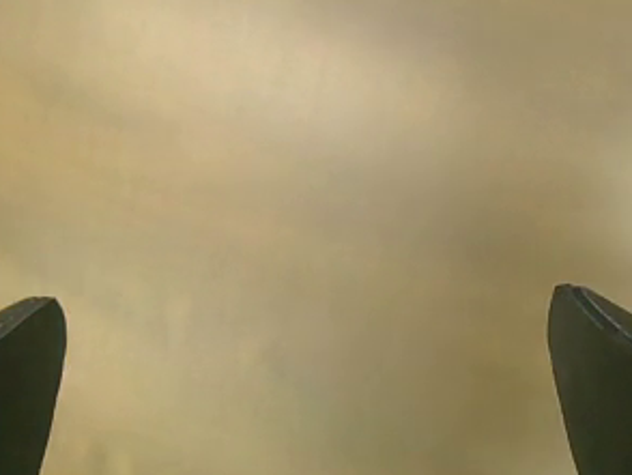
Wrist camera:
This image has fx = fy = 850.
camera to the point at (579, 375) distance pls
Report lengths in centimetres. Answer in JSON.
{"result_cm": 13.4}
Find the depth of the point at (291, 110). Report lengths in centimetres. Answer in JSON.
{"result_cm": 33.5}
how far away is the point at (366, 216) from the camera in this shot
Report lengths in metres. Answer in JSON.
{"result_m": 0.327}
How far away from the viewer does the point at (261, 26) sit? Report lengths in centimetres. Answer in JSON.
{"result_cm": 33.9}
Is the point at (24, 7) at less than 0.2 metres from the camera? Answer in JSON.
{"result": false}
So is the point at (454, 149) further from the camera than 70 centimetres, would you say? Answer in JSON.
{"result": false}
